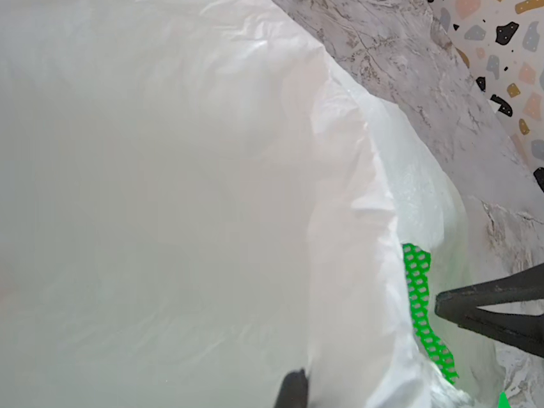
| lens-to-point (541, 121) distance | 66.5 cm |
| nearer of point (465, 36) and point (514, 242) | point (514, 242) |
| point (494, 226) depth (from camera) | 56.3 cm |
